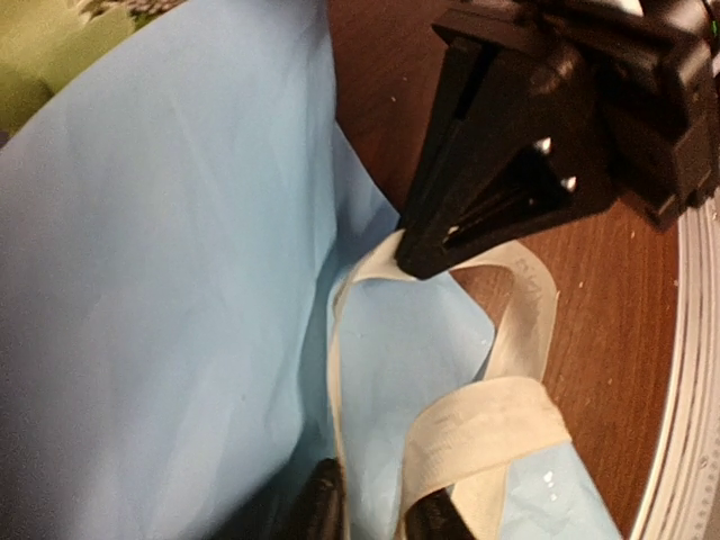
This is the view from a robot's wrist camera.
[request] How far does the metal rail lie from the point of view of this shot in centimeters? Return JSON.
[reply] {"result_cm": 22.1}
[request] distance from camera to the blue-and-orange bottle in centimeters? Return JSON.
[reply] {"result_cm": null}
